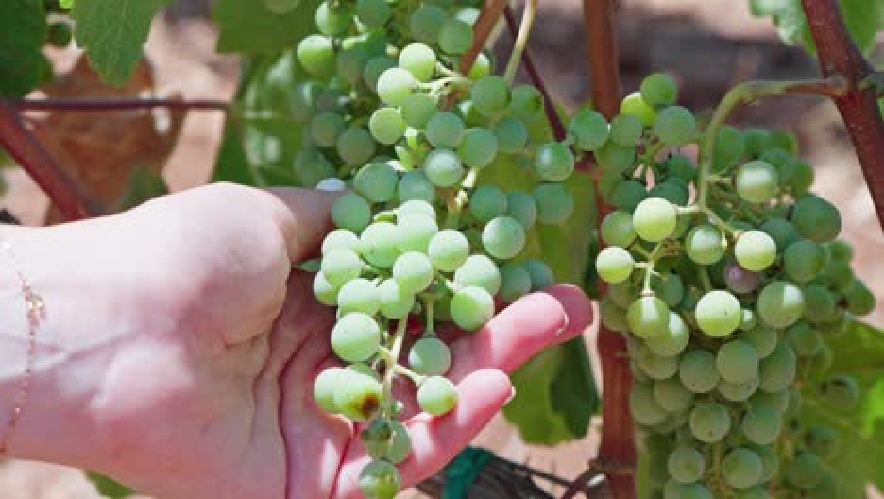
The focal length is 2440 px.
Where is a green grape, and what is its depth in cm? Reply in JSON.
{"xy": [816, 218], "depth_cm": 65.6}
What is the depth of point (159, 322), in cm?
62.8
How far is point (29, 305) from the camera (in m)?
0.627
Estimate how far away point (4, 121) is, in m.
0.792
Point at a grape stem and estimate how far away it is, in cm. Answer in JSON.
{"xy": [745, 99], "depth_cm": 64.7}
